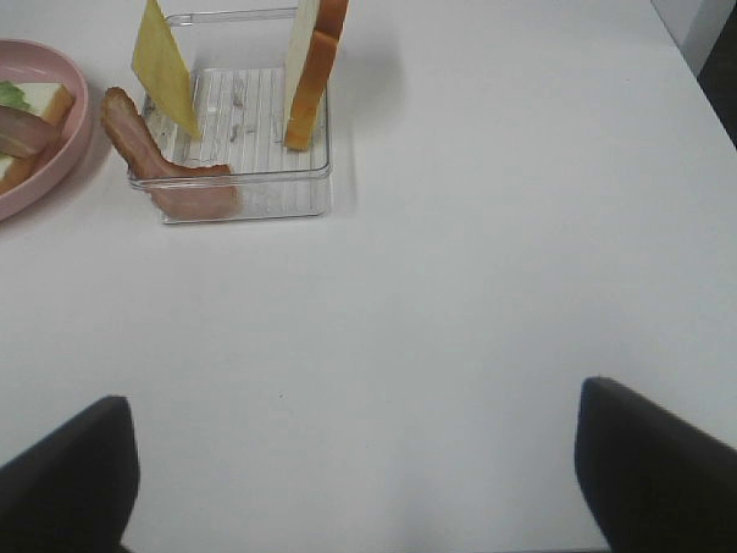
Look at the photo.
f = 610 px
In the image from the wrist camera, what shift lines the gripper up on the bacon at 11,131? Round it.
left: 9 inches and up: 0 inches
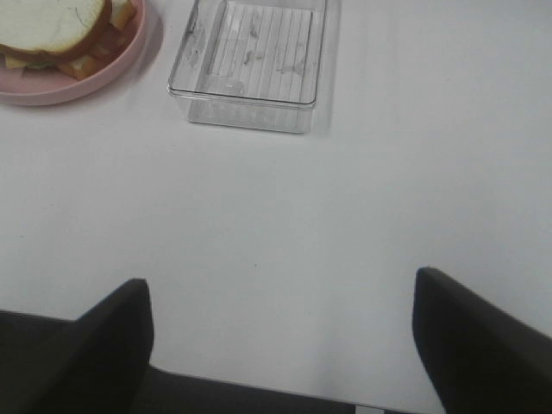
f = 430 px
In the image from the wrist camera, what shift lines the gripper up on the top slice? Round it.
left: 8 inches and up: 3 inches
